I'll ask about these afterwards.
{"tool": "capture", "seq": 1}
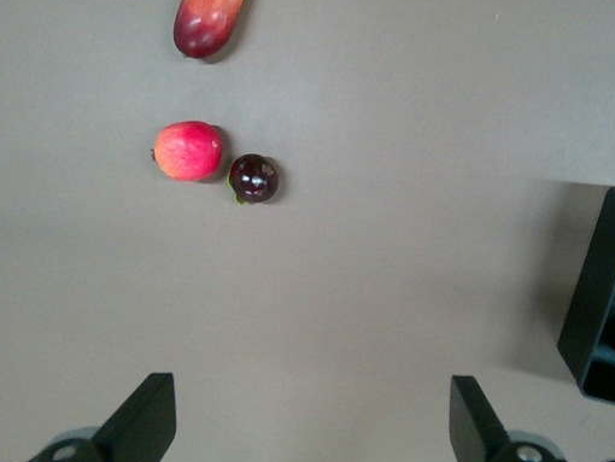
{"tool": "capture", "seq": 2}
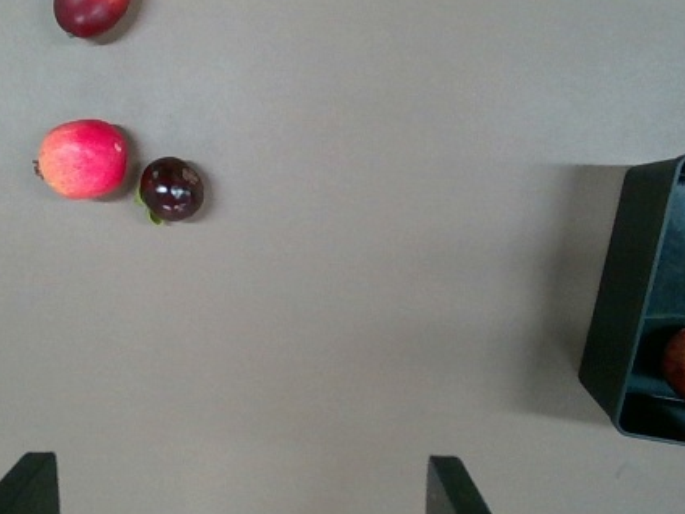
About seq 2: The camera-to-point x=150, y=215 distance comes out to 579 millimeters.
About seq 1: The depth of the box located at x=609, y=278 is 478 millimeters.
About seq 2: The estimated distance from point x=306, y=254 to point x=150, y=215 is 156 millimeters.
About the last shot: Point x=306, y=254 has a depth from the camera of 626 millimeters.
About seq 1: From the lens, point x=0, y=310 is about 717 millimeters away.
